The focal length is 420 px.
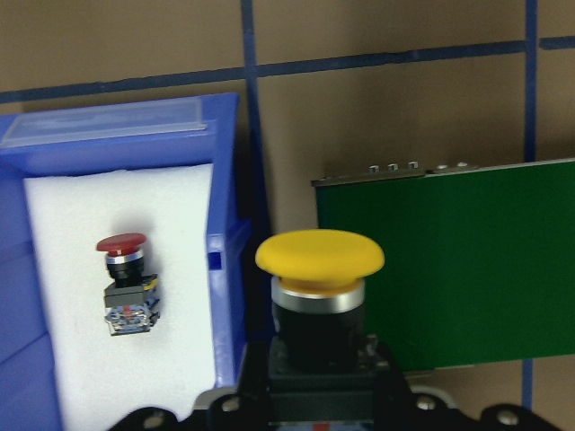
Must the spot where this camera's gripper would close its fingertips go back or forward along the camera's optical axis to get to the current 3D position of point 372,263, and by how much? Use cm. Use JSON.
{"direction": "back", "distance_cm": 2.6}

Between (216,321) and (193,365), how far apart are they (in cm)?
14.5

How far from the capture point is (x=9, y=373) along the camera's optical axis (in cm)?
31.9

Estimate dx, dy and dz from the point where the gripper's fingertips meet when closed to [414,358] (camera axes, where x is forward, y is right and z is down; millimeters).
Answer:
(163, 84, 52)

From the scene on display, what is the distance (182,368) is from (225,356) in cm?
14.0

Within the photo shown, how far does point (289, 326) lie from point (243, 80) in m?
0.28

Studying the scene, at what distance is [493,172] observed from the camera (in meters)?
0.30

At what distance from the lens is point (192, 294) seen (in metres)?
0.36

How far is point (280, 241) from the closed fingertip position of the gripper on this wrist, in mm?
54

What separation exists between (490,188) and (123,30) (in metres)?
0.33

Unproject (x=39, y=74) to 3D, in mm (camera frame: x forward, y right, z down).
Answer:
(366, -220, -126)

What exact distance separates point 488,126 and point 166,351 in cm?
34.6

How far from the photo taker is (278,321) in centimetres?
13.4

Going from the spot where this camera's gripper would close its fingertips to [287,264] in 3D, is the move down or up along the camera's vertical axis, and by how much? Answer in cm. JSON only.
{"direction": "up", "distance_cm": 4.3}

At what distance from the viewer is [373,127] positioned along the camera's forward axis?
36.6cm

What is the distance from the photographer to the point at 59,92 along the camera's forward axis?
36.8cm

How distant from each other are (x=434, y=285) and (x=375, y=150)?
0.13 metres

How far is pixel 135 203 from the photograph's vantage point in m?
0.35

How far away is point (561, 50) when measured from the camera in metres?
0.35

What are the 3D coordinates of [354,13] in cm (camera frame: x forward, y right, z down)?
(35.3, 5.5, -17.2)

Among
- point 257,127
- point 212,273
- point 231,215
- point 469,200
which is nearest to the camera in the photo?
point 212,273

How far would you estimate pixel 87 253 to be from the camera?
0.36 m

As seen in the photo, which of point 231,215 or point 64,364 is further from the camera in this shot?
point 64,364

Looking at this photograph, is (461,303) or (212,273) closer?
(212,273)

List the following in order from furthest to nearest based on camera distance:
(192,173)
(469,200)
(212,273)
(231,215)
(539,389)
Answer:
1. (539,389)
2. (192,173)
3. (469,200)
4. (231,215)
5. (212,273)

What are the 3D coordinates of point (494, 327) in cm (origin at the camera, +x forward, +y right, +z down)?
(31.9, 15.7, 8.4)

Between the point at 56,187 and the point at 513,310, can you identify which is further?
the point at 56,187
